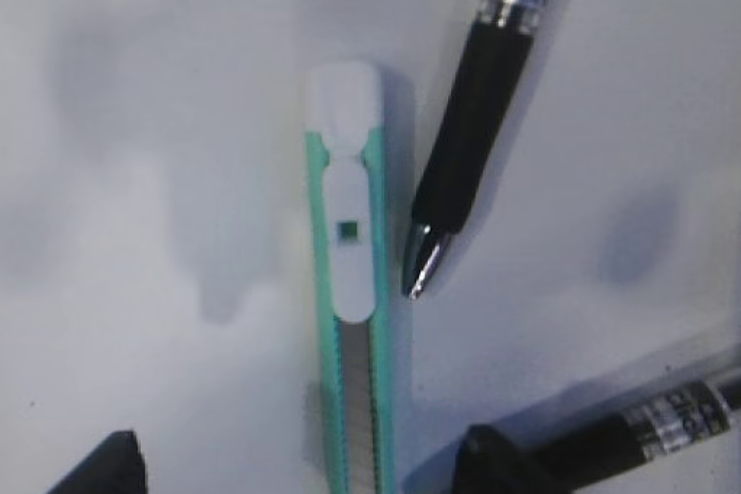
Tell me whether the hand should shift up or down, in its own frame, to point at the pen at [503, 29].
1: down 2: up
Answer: 2
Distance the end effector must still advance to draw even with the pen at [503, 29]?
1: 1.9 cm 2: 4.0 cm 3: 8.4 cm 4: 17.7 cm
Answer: 2
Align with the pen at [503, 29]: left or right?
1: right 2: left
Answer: 1
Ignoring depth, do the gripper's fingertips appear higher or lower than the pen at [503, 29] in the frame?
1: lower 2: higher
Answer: 1
